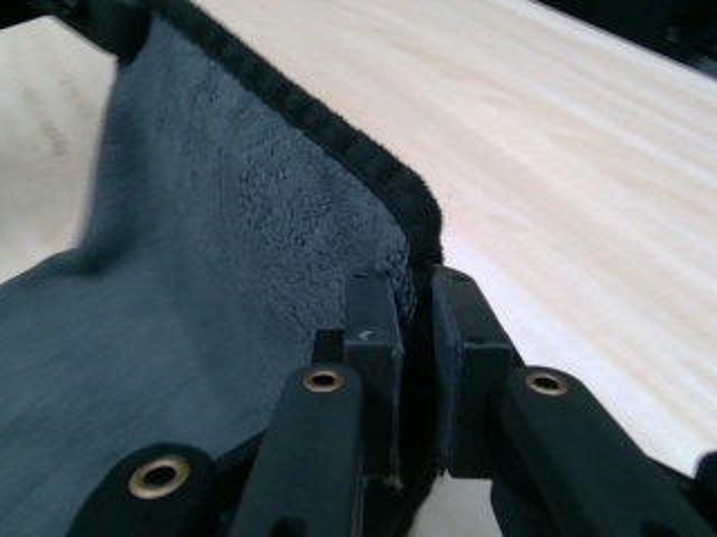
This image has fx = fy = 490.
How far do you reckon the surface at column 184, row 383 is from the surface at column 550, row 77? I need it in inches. 10.6 in
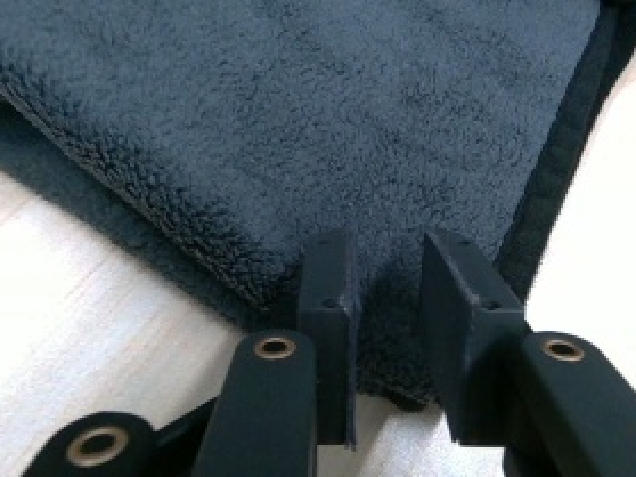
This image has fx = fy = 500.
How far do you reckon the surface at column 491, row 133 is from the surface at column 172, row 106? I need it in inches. 3.5 in
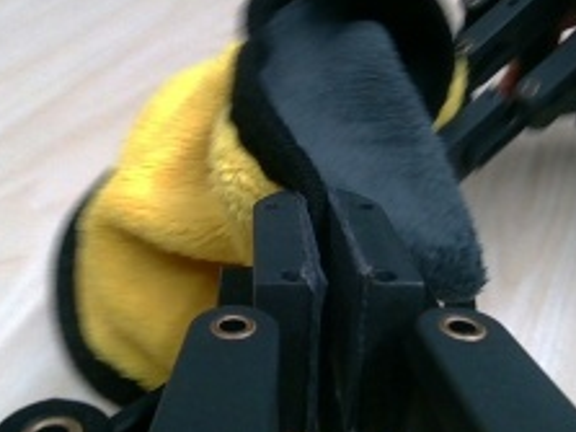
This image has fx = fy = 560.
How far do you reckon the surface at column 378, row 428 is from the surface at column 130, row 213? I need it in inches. 3.7 in
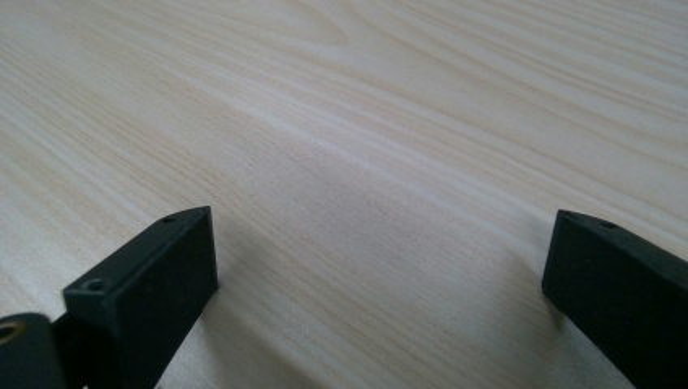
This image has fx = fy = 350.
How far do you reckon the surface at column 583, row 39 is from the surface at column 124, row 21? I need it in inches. 7.6 in
